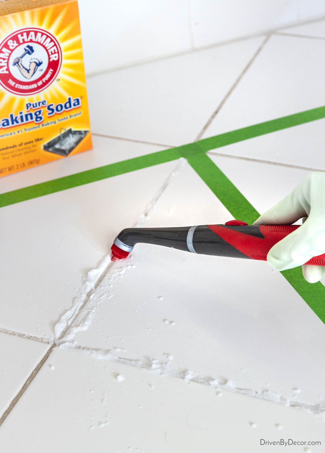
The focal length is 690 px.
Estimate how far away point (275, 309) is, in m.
0.59
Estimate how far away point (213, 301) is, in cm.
59.5
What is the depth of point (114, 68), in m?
0.93
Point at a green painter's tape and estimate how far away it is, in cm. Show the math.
Location: (224, 189)
Edges: (193, 156), (253, 221)
Apparent size = √((253 − 193)² + (221 − 156)²) = 88 px
True size ≈ 9.0 cm
Depth = focal length × true size ÷ apparent size = 690 × 9.0 ÷ 88 = 70.6 cm
